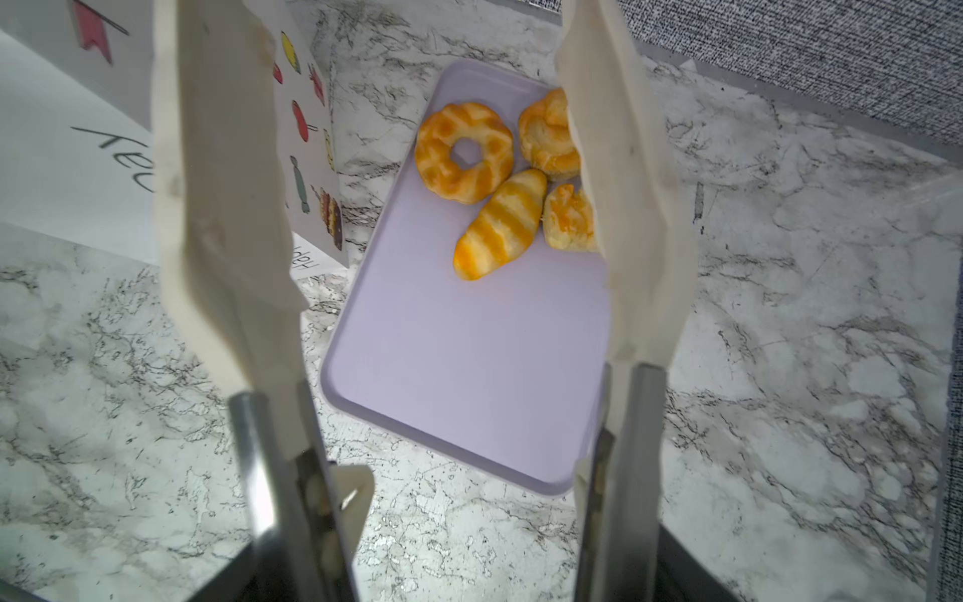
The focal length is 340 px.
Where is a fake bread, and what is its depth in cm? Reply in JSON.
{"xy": [498, 223], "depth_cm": 32.4}
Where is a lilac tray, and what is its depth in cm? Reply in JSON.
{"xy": [469, 365], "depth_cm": 33.6}
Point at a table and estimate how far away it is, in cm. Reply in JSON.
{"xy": [781, 365], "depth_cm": 34.6}
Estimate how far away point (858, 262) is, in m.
0.365
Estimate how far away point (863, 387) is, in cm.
34.4
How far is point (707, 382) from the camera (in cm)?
34.2
